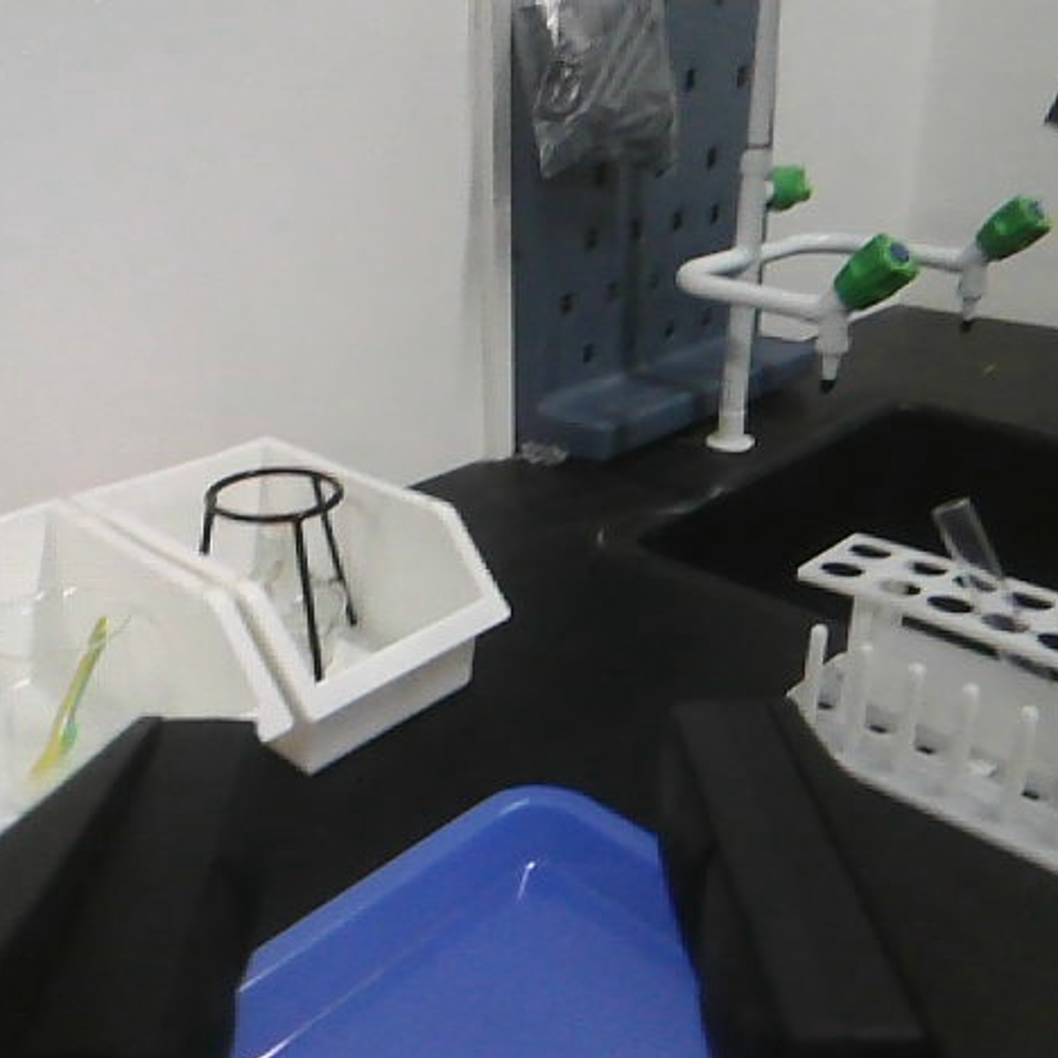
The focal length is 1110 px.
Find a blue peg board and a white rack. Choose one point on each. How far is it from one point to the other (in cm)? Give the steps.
Blue peg board: at (616, 349), depth ≈ 112.2 cm
White rack: at (1022, 729), depth ≈ 54.6 cm
Gap across the image ≈ 29.0 cm
Depth gap = 112.2 - 54.6 = 57.6 cm
Distance = sqrt(gap across the image^2 + depth gap^2) = sqrt(29.0^2 + 57.6^2) = 64.5 cm
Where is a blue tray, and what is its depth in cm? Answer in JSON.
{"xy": [509, 950], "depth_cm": 50.1}
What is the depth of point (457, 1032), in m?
0.46
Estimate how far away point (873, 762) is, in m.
0.61
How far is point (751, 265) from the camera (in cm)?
100.5
